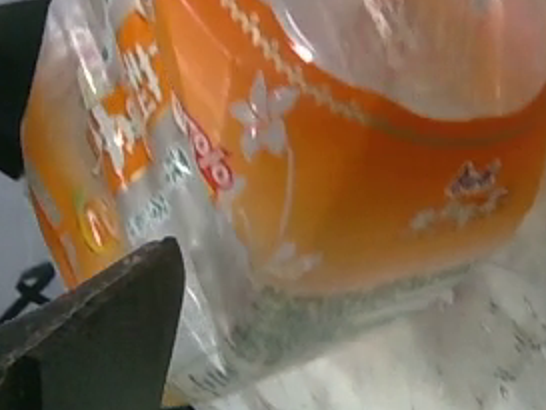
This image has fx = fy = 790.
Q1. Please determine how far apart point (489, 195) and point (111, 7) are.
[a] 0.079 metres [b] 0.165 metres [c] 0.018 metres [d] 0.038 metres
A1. a

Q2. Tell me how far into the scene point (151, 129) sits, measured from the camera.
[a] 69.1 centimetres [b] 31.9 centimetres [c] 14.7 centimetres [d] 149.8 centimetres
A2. c

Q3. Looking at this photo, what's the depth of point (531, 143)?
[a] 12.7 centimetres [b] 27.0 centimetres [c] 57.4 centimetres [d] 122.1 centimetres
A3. a

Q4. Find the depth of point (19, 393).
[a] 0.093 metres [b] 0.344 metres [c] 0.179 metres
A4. a

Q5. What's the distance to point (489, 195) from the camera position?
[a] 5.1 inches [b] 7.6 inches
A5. a

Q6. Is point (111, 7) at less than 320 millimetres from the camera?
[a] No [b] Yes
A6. b

